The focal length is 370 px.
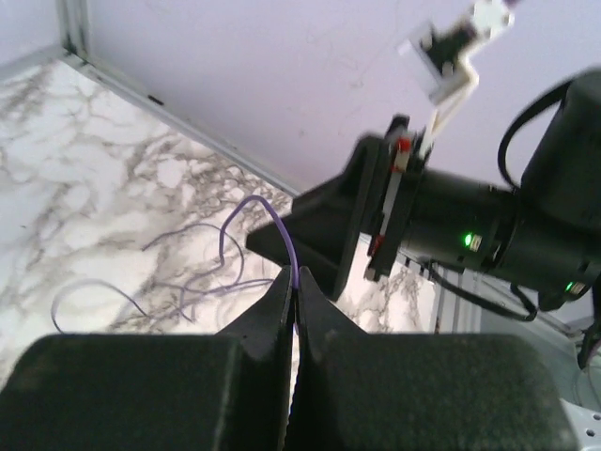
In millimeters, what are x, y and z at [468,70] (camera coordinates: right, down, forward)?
(89, -83, 193)

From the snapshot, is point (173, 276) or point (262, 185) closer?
point (173, 276)

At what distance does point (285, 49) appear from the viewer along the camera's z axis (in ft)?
1.671

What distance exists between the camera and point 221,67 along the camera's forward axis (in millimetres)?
568

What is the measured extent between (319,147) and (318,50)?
0.508ft

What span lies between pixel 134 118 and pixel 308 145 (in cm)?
27.2

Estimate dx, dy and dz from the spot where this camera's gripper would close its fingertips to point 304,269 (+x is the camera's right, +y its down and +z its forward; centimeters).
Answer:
(0.8, -0.2, -0.7)

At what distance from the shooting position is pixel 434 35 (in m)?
0.194

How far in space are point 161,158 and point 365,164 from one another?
42.4 centimetres

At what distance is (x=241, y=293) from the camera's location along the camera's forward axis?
467 millimetres

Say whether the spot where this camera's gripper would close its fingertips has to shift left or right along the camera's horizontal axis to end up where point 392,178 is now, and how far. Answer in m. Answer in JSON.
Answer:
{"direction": "right", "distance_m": 0.059}

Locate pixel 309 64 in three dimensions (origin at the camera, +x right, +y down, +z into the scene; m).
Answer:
(0.013, -0.227, 0.512)

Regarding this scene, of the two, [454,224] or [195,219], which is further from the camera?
[195,219]

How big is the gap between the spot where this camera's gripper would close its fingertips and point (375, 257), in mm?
102

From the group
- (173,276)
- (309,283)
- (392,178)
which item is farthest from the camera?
(173,276)

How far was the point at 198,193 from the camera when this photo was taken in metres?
0.527

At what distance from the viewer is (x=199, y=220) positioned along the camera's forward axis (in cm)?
50.2

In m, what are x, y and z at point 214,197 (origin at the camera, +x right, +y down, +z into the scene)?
(-0.124, -0.042, 0.532)

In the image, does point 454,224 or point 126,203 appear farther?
point 126,203

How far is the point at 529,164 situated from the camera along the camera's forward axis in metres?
0.197

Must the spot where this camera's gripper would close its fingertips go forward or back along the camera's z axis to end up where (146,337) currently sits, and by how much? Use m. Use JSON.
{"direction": "back", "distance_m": 0.115}

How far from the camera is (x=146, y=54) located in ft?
1.973

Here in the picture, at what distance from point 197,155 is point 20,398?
1.847 feet

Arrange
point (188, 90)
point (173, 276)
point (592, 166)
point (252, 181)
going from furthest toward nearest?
point (188, 90) > point (252, 181) > point (173, 276) > point (592, 166)

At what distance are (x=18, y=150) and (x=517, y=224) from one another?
1.807 ft

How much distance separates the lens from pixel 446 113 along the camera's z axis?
0.673ft

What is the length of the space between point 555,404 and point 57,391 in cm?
4.2
